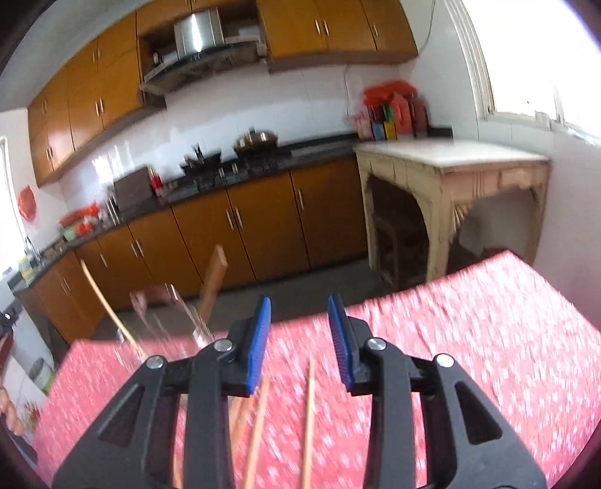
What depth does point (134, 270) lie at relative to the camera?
133.2 cm

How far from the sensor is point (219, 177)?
130.9cm

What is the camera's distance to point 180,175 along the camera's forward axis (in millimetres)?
1620

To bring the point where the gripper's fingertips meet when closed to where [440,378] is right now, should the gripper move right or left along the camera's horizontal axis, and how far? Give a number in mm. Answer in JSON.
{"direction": "right", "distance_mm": 46}

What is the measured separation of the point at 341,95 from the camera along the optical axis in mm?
1513

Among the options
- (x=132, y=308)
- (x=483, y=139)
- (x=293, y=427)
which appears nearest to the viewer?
(x=293, y=427)

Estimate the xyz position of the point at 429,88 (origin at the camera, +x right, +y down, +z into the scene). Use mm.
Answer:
(943, -1137, 1195)

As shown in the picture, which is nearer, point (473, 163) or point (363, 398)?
point (363, 398)

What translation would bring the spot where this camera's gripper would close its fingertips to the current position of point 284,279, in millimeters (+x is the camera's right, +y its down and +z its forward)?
(-107, 191, 1415)

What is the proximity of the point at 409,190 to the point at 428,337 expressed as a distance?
0.55m

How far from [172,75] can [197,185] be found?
0.79 meters

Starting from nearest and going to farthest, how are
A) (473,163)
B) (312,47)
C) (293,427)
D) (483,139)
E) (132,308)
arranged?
(293,427) < (473,163) < (483,139) < (312,47) < (132,308)

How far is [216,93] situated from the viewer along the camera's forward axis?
1.39m

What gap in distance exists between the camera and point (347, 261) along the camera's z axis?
155.8 centimetres

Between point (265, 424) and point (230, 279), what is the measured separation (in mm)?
1311

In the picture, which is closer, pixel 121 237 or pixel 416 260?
pixel 416 260

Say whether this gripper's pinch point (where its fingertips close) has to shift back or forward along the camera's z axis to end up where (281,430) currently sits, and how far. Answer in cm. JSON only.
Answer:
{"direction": "forward", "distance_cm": 8.7}

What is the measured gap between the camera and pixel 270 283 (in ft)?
5.03

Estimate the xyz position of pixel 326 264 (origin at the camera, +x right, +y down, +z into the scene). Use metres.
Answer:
(0.173, 0.126, 1.512)

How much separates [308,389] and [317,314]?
939mm

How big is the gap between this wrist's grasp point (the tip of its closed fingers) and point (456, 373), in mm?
90

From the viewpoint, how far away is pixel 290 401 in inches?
10.02

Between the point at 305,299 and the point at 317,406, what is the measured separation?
1085 millimetres

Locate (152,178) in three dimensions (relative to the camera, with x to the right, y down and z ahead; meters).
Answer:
(-1.198, -0.540, 1.544)

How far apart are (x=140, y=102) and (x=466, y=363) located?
6.144 feet

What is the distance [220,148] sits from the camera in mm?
1585
